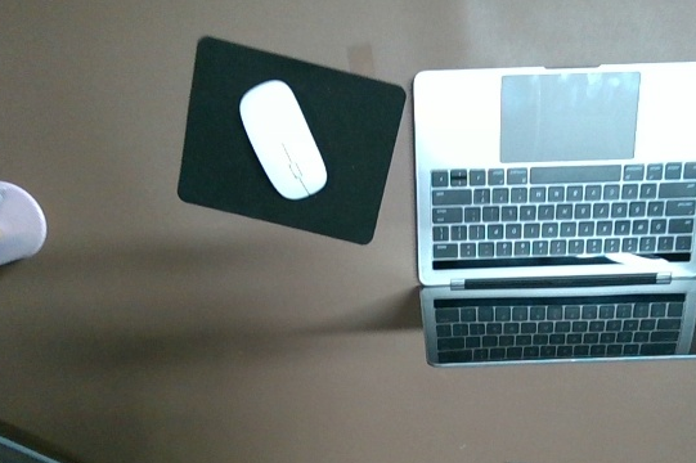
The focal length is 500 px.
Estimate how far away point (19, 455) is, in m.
0.553
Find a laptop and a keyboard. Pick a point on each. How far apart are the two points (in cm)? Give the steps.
Laptop: pixel (565, 179), depth: about 49.8 cm
Keyboard: pixel (556, 211), depth: about 50.7 cm
Offset in the image plane: about 3.2 cm
Depth offset = 50.7 - 49.8 = 0.9 cm
Distance = sqrt(offset in the image plane^2 + depth offset^2) = sqrt(3.2^2 + 0.9^2) = 3.3 cm
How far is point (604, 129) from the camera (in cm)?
48.6
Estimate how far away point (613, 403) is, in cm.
57.0
